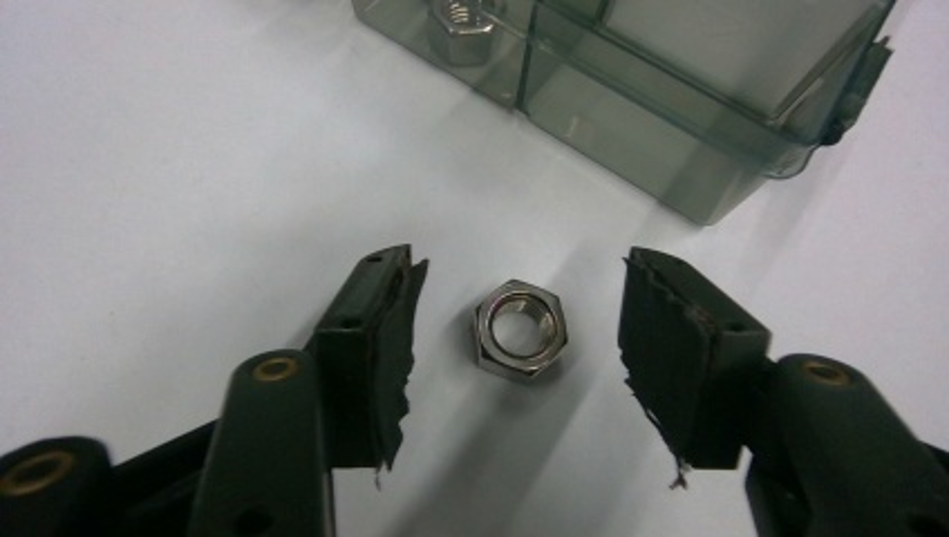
[request] Across, is the hex nut @ [518, 296] bigger than 0.01 metres?
[1] No
[2] Yes
[reply] [2]
[request] From this vantage point, how far off is the hex nut @ [518, 296]?
[1] 0.11 metres
[2] 0.05 metres
[3] 0.03 metres
[4] 0.24 metres
[reply] [1]
